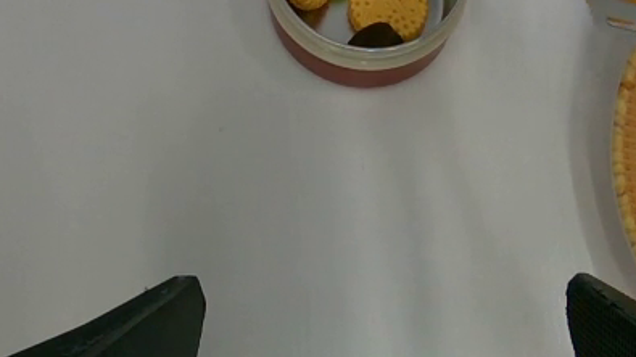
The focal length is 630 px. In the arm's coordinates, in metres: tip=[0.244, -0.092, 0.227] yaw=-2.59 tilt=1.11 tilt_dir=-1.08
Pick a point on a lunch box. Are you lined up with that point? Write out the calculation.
Lunch box: at (361, 68)
Spot straight below the gripper: (338, 331)
Error right in the image ≈ 0.009 m
Error up in the image ≈ 0.145 m
Image right, in the arm's axes = (cos(yaw), sin(yaw)) = (cos(-2.59), sin(-2.59)) = (-0.852, -0.524)
Image up, in the arm's axes = (-sin(yaw), cos(yaw)) = (0.524, -0.852)
Move = error right × image right + error up × image up = 0.009 × (-0.852, -0.524) + 0.145 × (0.524, -0.852) = (0.068, -0.128) m
Target = tip + move = (0.244, -0.092) + (0.068, -0.128) = (0.312, -0.220) m
Length of the move = √(0.068² + (-0.128)²) = 0.145 m
Lined up (within 0.02 m)? 0.145 ≥ 0.02, so no
